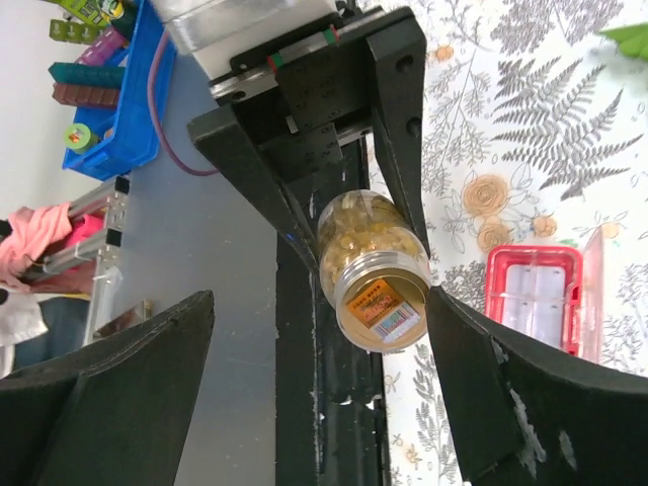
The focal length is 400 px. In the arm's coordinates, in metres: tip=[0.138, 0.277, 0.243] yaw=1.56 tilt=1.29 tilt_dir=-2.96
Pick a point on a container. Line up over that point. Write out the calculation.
Container: pixel (375, 265)
Going straight down, the gripper lands at: (331, 302)
Gap right in the image ≈ 0.019 m
Gap up in the image ≈ 0.011 m
Image right, in the arm's axes = (cos(yaw), sin(yaw)) = (cos(1.56), sin(1.56)) = (0.011, 1.000)
Image up, in the arm's axes = (-sin(yaw), cos(yaw)) = (-1.000, 0.011)
Move = gap right · image right + gap up · image up = 0.019 · (0.011, 1.000) + 0.011 · (-1.000, 0.011) = (-0.011, 0.019) m
Goal = tip + move = (0.138, 0.277) + (-0.011, 0.019) = (0.127, 0.296) m
Distance to move = √((-0.011)² + 0.019²) = 0.022 m
Lined up already (within 0.02 m)? 0.022 ≥ 0.02, so no
